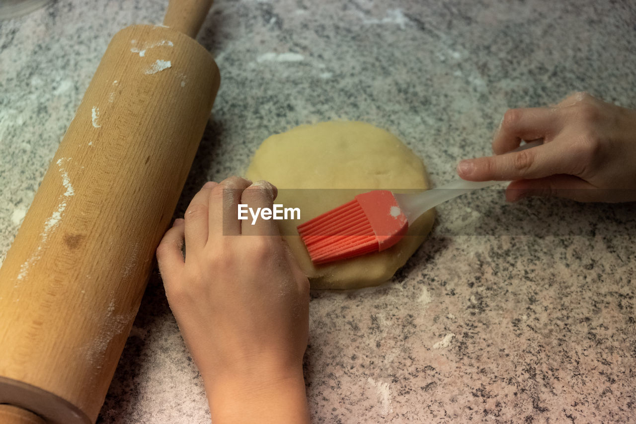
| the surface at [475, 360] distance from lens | 39.1 cm |
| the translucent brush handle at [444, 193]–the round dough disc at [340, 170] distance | 7.2 cm |
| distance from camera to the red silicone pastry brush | 39.6 cm |
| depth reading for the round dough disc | 43.2 cm |
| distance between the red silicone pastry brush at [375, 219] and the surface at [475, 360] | 10.6 cm |
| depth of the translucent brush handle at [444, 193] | 41.0 cm |
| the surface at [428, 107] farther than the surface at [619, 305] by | 7.8 cm |
